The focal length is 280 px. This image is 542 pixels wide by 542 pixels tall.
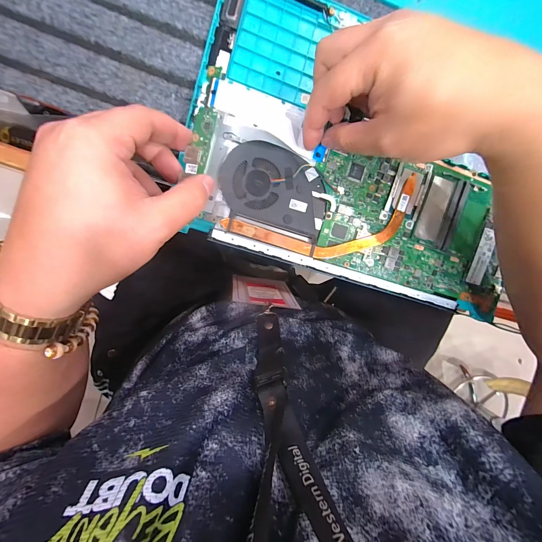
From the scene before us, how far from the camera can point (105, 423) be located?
0.198 m

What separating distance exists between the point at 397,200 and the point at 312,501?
0.855ft

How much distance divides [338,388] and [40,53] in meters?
0.407

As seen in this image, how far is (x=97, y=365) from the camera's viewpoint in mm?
431

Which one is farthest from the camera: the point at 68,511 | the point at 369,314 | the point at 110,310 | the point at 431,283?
the point at 369,314

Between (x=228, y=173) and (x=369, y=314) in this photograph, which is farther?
(x=369, y=314)

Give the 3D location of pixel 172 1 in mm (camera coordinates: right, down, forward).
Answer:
(-83, -228, 237)

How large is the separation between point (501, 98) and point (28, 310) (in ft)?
0.928

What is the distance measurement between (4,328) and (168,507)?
0.141 meters

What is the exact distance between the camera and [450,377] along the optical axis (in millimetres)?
1206

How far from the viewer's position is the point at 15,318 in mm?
151

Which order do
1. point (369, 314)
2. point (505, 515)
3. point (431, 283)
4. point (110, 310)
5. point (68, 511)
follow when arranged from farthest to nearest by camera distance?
1. point (369, 314)
2. point (110, 310)
3. point (431, 283)
4. point (505, 515)
5. point (68, 511)

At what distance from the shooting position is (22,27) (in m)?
0.223

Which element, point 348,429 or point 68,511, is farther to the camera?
point 348,429

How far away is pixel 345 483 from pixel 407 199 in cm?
25.1

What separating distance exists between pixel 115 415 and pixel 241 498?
0.109 m

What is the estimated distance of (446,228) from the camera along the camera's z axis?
28.4cm

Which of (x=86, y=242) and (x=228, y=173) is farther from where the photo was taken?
(x=228, y=173)

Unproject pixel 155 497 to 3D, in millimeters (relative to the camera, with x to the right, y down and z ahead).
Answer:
(-66, 129, 154)

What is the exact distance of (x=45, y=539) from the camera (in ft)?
0.442

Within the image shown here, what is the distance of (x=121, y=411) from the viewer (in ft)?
0.687

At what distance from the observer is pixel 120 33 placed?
0.767ft

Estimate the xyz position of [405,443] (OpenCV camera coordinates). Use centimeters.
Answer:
(11.7, 15.0, 23.8)
